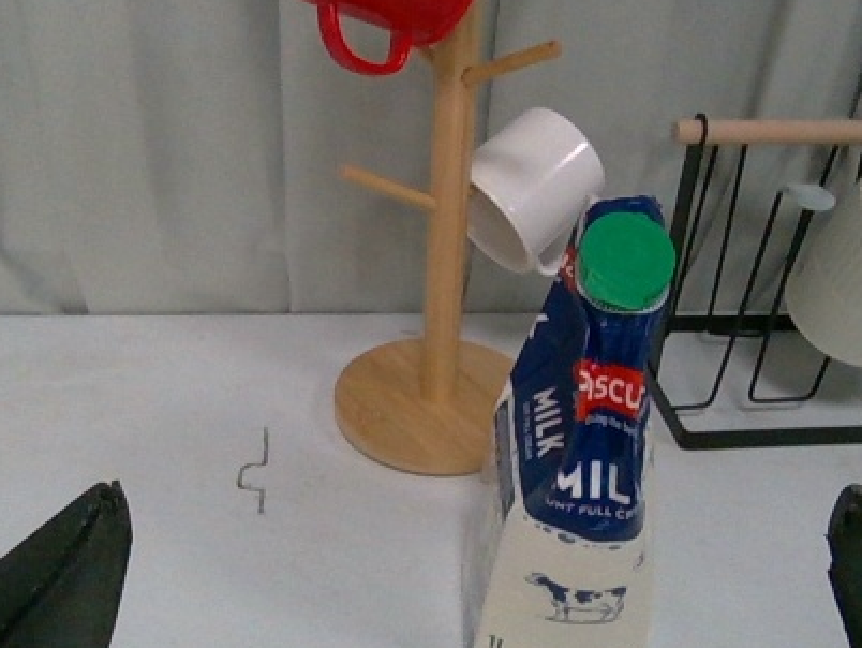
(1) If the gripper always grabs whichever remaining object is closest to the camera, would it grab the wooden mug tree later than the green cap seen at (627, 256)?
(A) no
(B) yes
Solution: (B)
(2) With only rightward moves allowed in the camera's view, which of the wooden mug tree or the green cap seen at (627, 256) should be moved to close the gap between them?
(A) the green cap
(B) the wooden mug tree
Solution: (B)
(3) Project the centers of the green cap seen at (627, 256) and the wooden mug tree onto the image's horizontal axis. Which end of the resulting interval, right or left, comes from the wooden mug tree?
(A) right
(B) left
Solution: (B)
